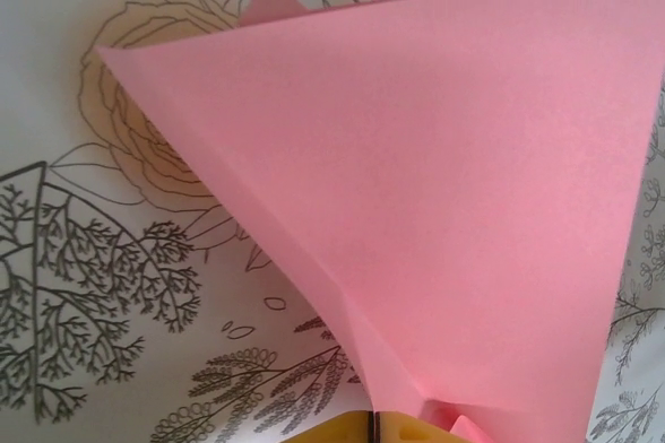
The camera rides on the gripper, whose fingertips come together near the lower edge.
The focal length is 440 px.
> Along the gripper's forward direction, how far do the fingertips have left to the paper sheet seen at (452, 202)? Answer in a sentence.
Only counting the approach direction, the paper sheet seen at (452, 202) is forward of the fingertip plane by 19 mm.
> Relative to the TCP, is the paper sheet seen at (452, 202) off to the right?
yes
